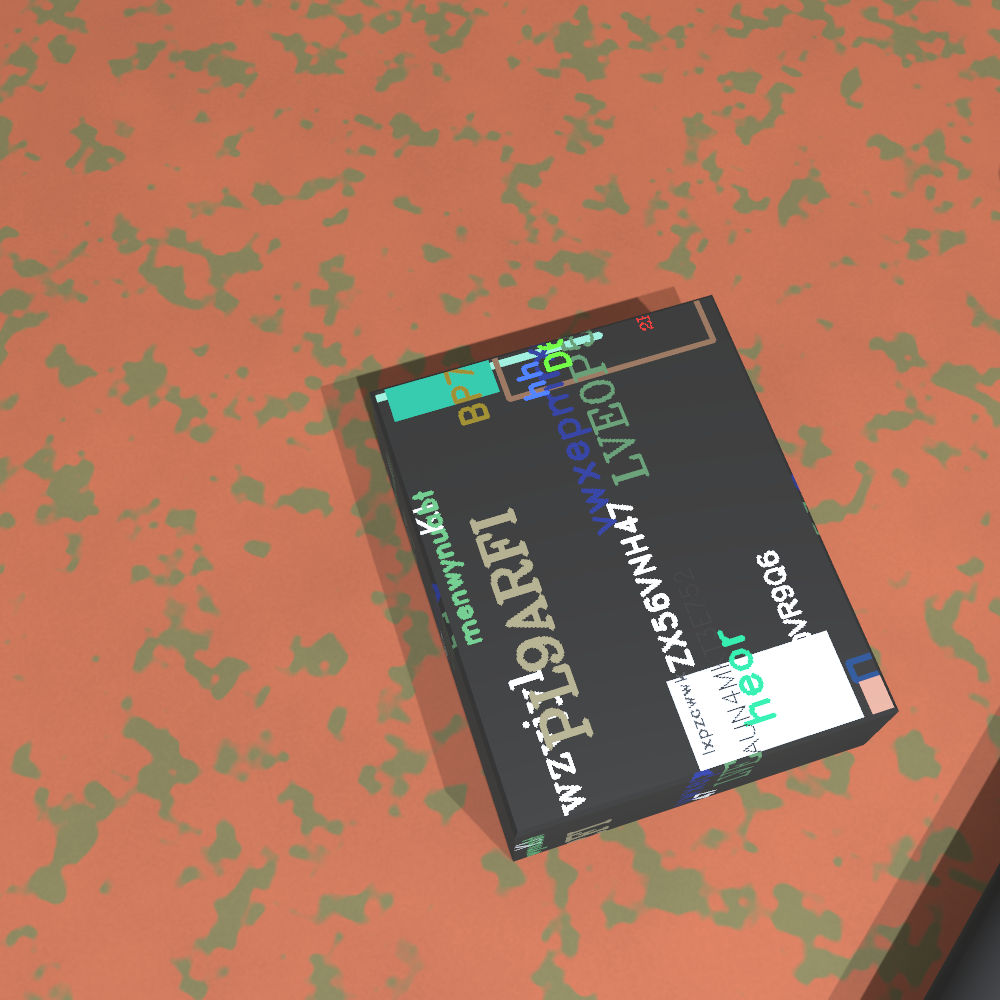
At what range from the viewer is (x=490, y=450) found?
0.27m

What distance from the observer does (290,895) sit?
0.26m

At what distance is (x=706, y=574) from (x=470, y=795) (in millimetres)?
62

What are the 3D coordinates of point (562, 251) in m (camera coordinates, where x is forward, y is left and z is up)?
(0.317, -0.014, 0.057)

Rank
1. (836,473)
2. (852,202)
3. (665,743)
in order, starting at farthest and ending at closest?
(852,202), (836,473), (665,743)

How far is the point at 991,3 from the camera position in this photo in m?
0.35

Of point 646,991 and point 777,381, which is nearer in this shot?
point 646,991

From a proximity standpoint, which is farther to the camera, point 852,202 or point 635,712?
point 852,202

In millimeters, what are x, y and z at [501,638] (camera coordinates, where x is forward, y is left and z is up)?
(252, 0, -25)

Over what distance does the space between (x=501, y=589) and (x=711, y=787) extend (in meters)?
0.05

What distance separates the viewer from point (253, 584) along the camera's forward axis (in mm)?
285

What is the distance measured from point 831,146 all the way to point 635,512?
121 mm

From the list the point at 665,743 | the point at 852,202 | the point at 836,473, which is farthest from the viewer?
the point at 852,202

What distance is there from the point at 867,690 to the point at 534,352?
90 millimetres

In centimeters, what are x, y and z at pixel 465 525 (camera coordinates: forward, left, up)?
(26.0, 0.6, -0.5)

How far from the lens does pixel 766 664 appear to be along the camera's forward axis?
0.25 m

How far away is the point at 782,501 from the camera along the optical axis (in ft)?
0.86

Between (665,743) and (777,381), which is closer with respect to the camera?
(665,743)

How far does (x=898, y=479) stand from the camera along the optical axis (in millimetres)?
294

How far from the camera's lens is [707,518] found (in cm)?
26.1

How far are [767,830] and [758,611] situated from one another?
0.146 feet

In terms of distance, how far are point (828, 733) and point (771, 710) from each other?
11 mm

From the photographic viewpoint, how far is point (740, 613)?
0.25 meters
